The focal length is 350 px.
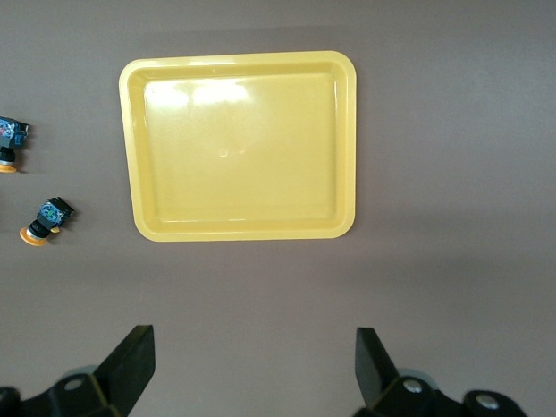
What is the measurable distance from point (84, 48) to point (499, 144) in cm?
63.2

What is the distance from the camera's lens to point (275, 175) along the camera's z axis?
53.3cm

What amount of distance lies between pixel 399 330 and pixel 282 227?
26.5 centimetres

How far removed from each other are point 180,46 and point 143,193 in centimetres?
22.4

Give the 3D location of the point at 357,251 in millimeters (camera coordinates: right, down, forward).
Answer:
(126, 69, 550)

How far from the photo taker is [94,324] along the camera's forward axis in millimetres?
599

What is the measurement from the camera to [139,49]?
506mm

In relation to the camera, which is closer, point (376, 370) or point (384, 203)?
point (376, 370)

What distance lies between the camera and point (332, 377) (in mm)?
597

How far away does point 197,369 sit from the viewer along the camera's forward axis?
60.7cm

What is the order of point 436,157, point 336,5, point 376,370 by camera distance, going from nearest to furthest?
point 376,370, point 336,5, point 436,157

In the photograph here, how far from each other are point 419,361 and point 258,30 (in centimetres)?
58.9

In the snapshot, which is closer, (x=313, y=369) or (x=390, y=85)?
(x=390, y=85)

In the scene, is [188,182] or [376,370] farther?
[188,182]

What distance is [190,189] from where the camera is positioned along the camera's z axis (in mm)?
542

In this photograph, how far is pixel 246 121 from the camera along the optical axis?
518mm

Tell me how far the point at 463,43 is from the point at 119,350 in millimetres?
558

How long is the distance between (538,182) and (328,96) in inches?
13.54

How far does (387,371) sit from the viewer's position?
115mm

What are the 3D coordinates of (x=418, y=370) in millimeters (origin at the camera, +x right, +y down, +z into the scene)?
(241, 277, 587)

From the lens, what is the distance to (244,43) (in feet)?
1.630

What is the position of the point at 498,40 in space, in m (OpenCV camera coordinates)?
(0.311, -0.236, 0.479)

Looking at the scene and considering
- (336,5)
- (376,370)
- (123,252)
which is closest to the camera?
(376,370)
